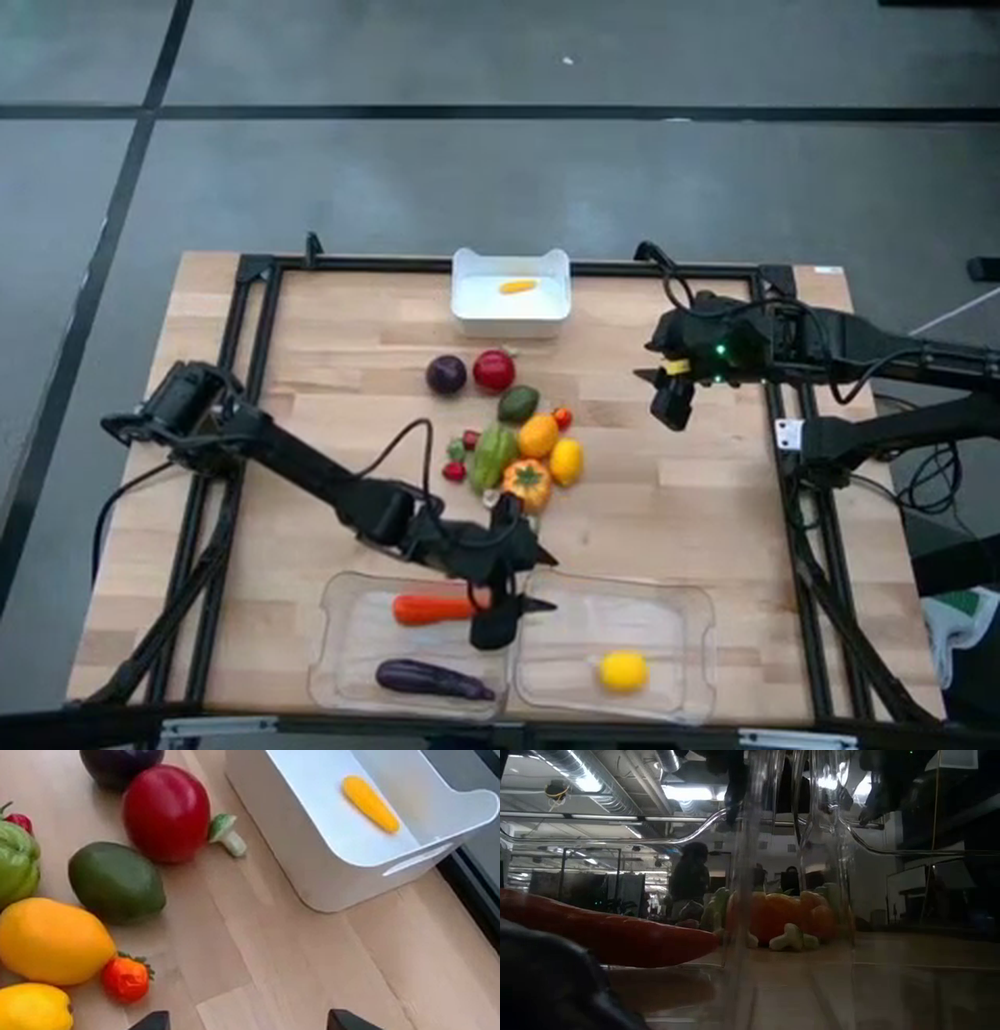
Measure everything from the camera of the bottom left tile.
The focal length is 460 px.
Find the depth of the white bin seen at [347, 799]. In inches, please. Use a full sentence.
The range from the camera to the white bin seen at [347, 799] is 16.1 inches.
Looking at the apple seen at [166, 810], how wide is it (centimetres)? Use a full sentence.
The span of the apple seen at [166, 810] from edge to edge is 6.5 centimetres.
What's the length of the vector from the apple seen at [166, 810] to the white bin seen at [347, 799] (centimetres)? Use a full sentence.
A string stretched from the apple seen at [166, 810] to the white bin seen at [347, 799] would measure 17.9 centimetres.
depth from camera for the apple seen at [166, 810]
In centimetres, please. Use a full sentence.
Seen from the camera, the apple seen at [166, 810] lies at a depth of 32.7 centimetres.
